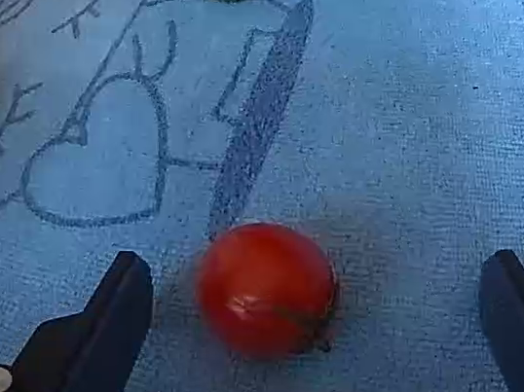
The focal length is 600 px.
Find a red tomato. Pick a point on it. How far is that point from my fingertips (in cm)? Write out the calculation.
Where the fingertips would meet: pixel (315, 275), depth ≈ 12.9 cm
Red tomato: pixel (268, 288), depth ≈ 10.6 cm
Ahead = object depth - fingertip depth = 10.6 - 12.9 = -2.3 cm
Right of the fingertips ≈ -0.9 cm
Down from the fingertips ≈ -0.4 cm
Distance = sqrt(ahead^2 + right^2 + down^2) = sqrt((-2.3)^2 + (-0.9)^2 + (-0.4)^2) = 2.5 cm
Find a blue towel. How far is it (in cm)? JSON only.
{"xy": [513, 106], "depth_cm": 15.3}
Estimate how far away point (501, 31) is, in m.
0.173
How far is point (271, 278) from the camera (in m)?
0.106
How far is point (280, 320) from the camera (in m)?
0.104
